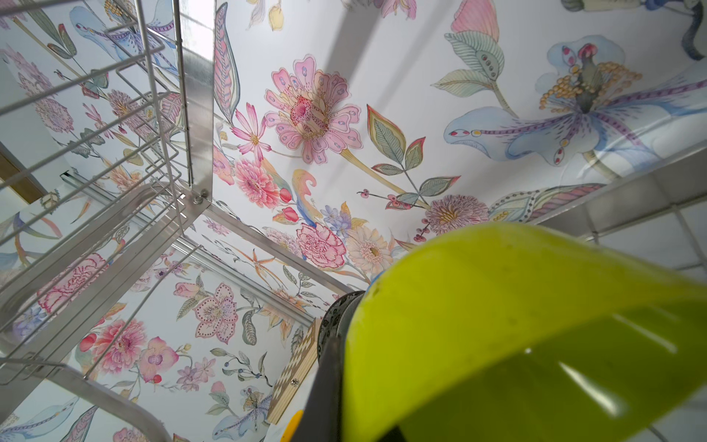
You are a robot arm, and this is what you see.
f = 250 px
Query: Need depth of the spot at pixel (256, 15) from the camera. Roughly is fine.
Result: 11in
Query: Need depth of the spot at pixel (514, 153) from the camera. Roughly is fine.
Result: 11in
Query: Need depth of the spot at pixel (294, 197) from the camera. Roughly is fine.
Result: 19in
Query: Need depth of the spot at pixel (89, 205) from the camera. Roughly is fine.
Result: 32in
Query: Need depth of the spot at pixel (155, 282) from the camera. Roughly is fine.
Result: 31in
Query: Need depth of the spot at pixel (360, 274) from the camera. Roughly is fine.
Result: 23in
